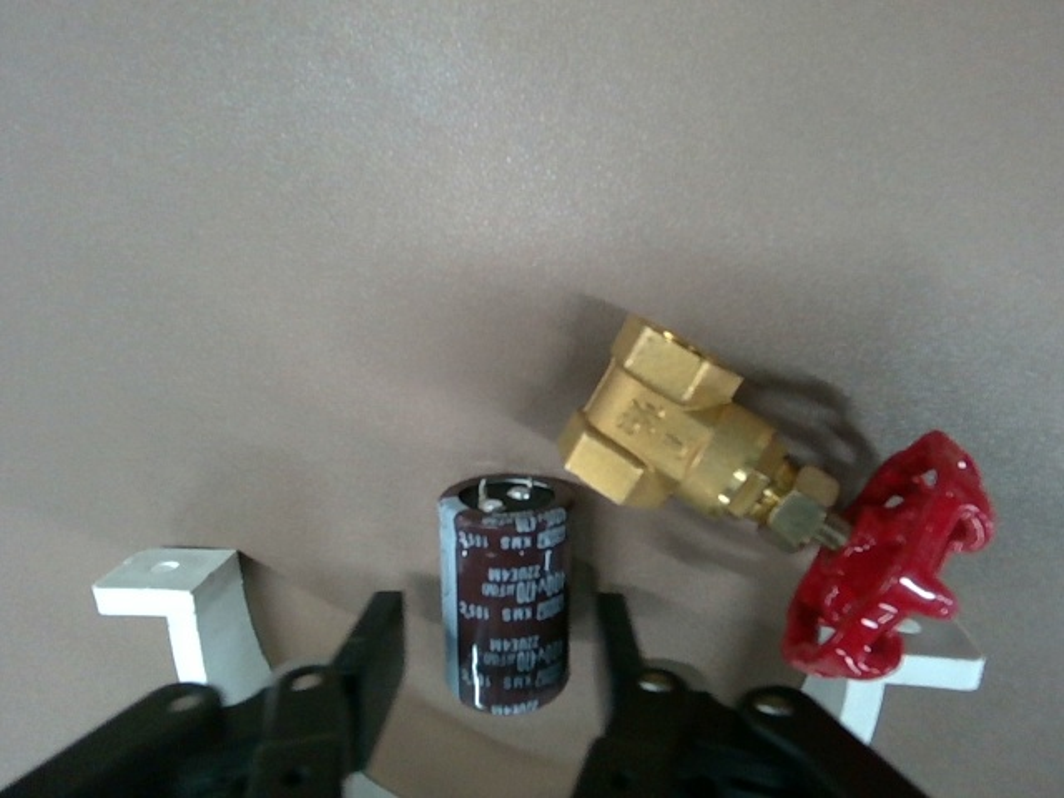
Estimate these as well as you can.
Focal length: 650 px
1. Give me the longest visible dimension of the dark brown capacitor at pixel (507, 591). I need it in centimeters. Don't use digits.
Five centimetres.
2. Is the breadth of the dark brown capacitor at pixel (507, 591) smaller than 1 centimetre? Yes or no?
No.
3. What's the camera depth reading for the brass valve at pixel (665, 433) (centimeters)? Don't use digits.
Thirteen centimetres.
